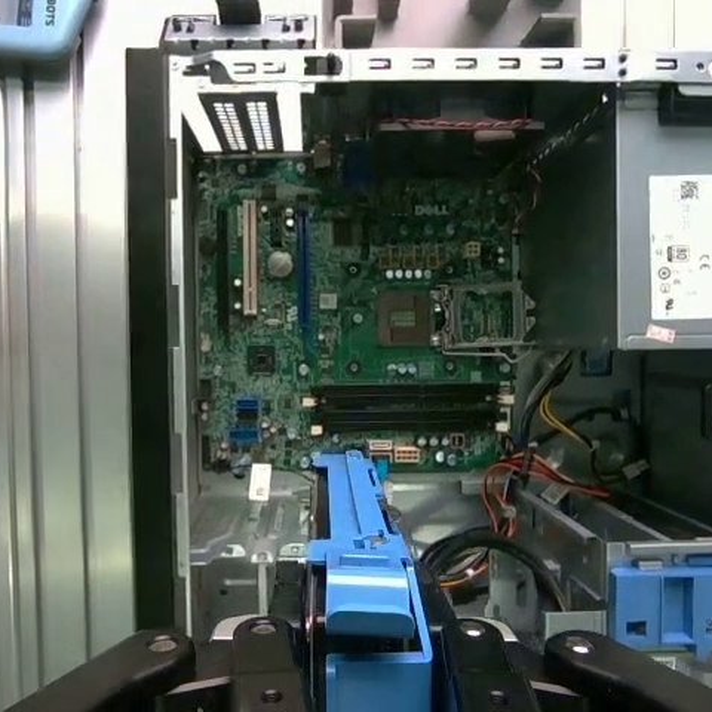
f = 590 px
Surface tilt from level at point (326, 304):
1 degree
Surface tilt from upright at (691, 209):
90 degrees
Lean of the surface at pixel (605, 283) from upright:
1 degree
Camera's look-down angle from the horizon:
87 degrees
